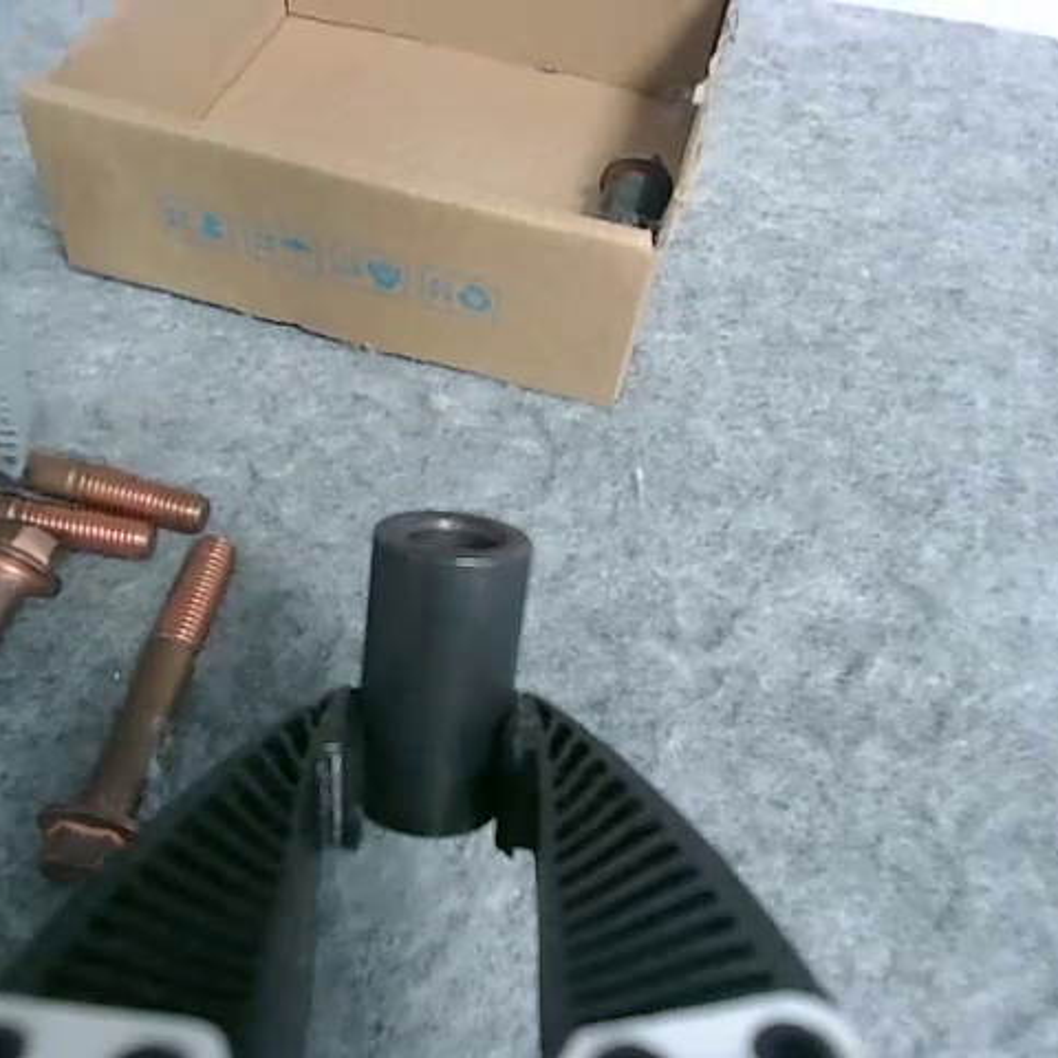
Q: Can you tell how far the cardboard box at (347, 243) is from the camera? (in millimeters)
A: 228 mm
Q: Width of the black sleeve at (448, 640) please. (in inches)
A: 0.7 in
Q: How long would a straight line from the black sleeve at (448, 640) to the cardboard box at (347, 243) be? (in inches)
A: 5.8 in
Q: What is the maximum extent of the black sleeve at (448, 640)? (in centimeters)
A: 3.8 cm
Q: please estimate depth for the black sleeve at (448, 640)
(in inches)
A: 4.2 in
